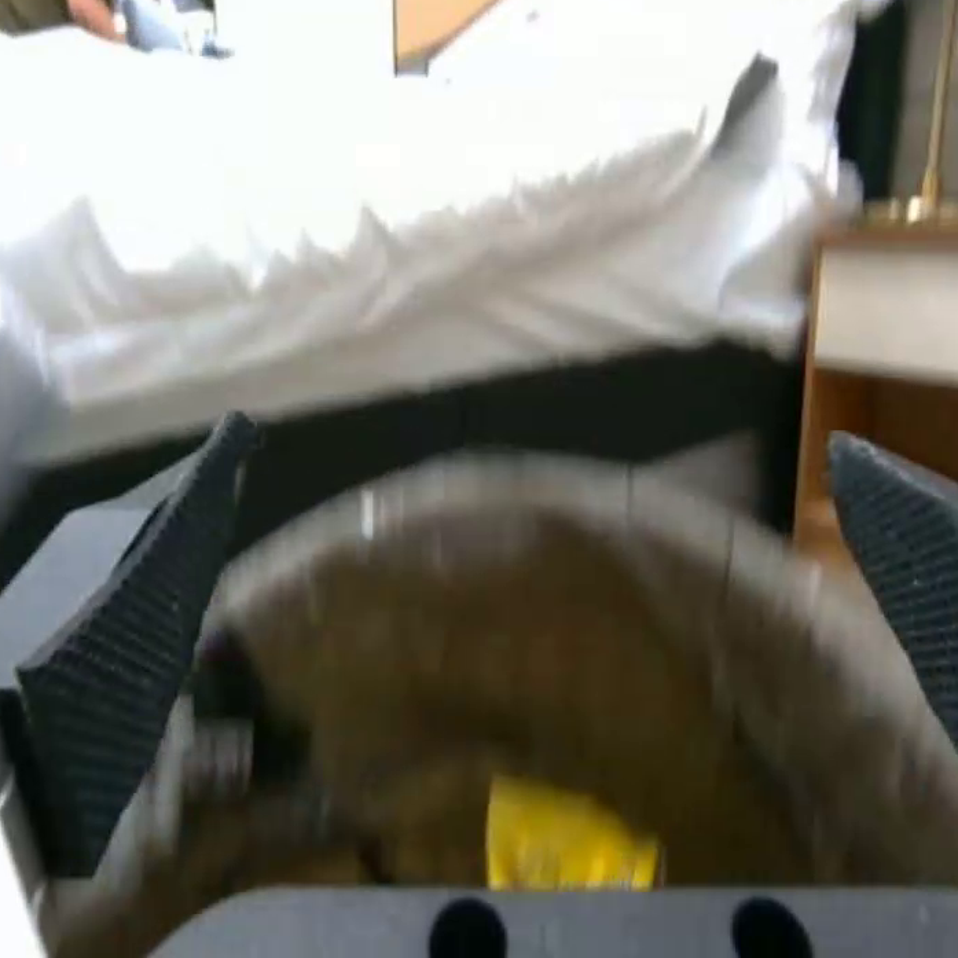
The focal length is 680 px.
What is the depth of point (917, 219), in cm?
102.1
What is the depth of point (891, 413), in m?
1.310
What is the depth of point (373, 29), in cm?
274.1
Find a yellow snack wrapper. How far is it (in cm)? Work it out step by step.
Pixel: (554, 839)
Edges: (487, 832), (632, 832)
Size in pixels = 632 - 487 = 145 px
Physical size: about 5.4 cm
Distance from the camera = focal length * physical size / size in pixels = 680 * 5.4 / 145 = 25.3 cm
